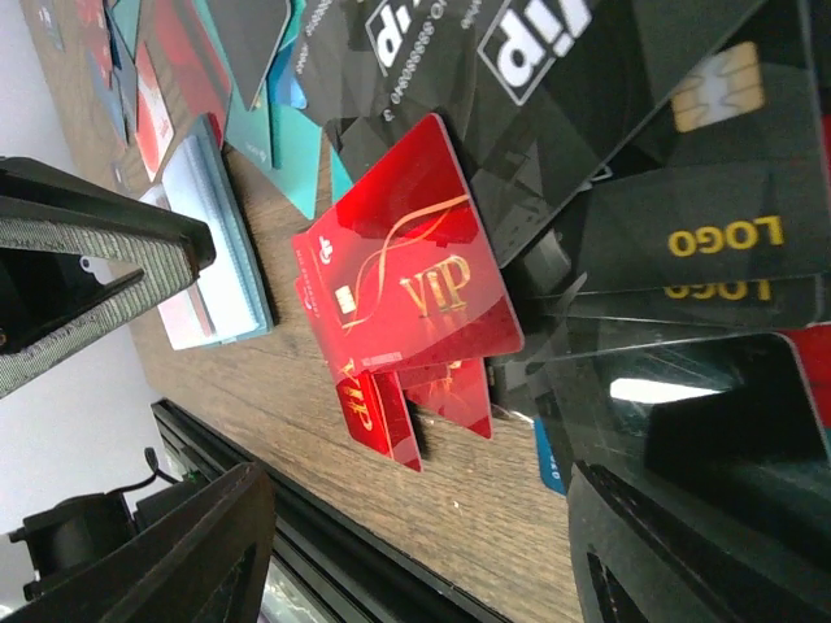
(1) Which way does the black VIP card at (540, 85) need to move relative to the camera to reach the red card at (457, 396), farther or closer?
Solution: Farther.
(2) For the gripper to avoid the black VIP card at (540, 85), is the correct image-space direction down or up?
Solution: Down.
(3) Taking the red card at (457, 396) as the starting point, is the black VIP card at (540, 85) up or down in the frame?
Solution: Up.
(4) Can you tell me which way the gripper should slide sideways to avoid the black VIP card at (540, 85)?
Solution: Left.
